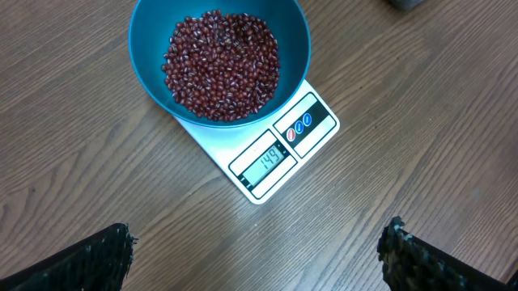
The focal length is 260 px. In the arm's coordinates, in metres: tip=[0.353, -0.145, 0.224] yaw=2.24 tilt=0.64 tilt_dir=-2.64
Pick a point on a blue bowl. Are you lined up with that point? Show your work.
Blue bowl: at (157, 13)
Going straight down, the gripper lands at: (236, 206)
Gap right in the picture ~ -0.086 m
Gap up in the picture ~ 0.193 m
Picture right, in the arm's axes = (cos(yaw), sin(yaw)) = (cos(2.24), sin(2.24)) = (-0.620, 0.784)
Picture up, in the arm's axes = (-sin(yaw), cos(yaw)) = (-0.784, -0.620)
Move = gap right * picture right + gap up * picture up = -0.086 * (-0.620, 0.784) + 0.193 * (-0.784, -0.620) = (-0.098, -0.187) m
Target = tip + move = (0.353, -0.145) + (-0.098, -0.187) = (0.255, -0.332) m
Length of the move = sqrt((-0.098)**2 + (-0.187)**2) = 0.211 m
Lined up (within 0.02 m)? 0.211 >= 0.02, so no
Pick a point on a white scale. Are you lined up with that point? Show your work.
White scale: at (261, 150)
Going straight down, the gripper lands at: (236, 206)
Gap right in the picture ~ 0.028 m
Gap up in the picture ~ 0.066 m
Picture right, in the arm's axes = (cos(yaw), sin(yaw)) = (cos(2.24), sin(2.24)) = (-0.620, 0.784)
Picture up, in the arm's axes = (-sin(yaw), cos(yaw)) = (-0.784, -0.620)
Move = gap right * picture right + gap up * picture up = 0.028 * (-0.620, 0.784) + 0.066 * (-0.784, -0.620) = (-0.069, -0.019) m
Target = tip + move = (0.353, -0.145) + (-0.069, -0.019) = (0.284, -0.164) m
Length of the move = sqrt((-0.069)**2 + (-0.019)**2) = 0.072 m
Lined up (within 0.02 m)? 0.072 >= 0.02, so no
